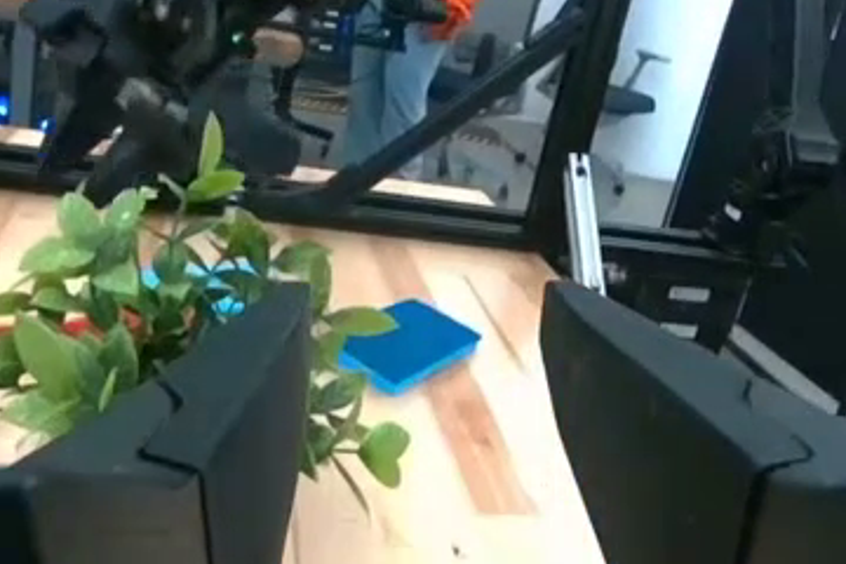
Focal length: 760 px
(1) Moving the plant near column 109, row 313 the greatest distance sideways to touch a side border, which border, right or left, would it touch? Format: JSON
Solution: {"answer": "right"}
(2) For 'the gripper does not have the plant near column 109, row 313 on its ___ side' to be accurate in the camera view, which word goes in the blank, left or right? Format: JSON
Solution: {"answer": "right"}
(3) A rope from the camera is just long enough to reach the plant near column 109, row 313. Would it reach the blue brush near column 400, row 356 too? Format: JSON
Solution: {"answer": "no"}
